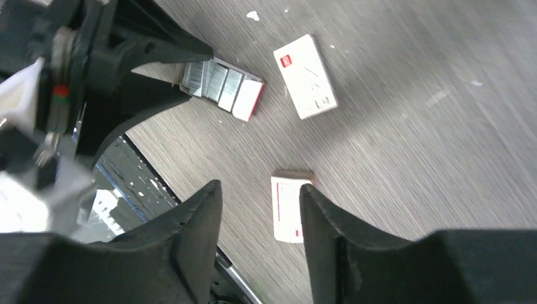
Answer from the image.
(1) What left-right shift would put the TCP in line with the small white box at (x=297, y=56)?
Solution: 0.027 m to the right
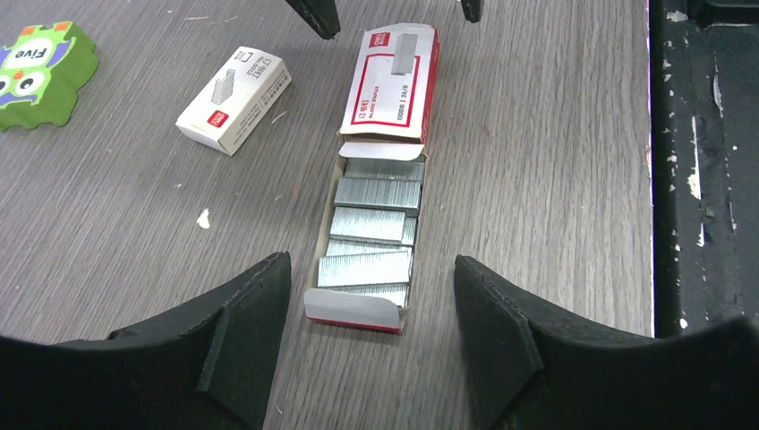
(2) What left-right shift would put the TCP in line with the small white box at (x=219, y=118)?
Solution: 0.075 m to the left
